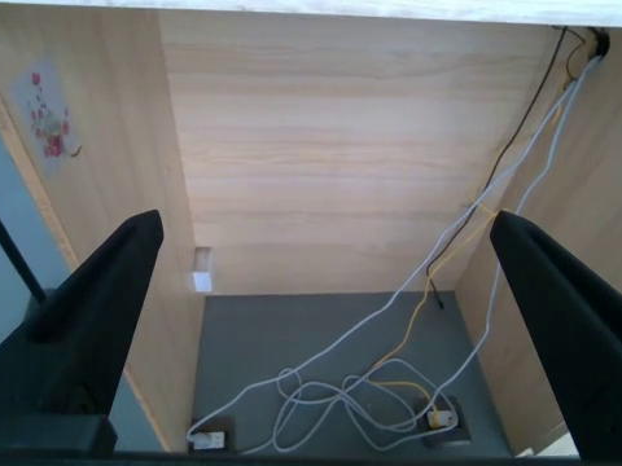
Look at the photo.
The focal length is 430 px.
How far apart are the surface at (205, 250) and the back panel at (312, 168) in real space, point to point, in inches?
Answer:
13.2 inches
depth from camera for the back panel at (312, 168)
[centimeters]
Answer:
94.4 centimeters
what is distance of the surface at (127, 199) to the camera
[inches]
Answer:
21.1 inches
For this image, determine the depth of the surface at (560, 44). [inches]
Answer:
32.0 inches
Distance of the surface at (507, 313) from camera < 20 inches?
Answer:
no
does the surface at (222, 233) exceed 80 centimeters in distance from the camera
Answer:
yes
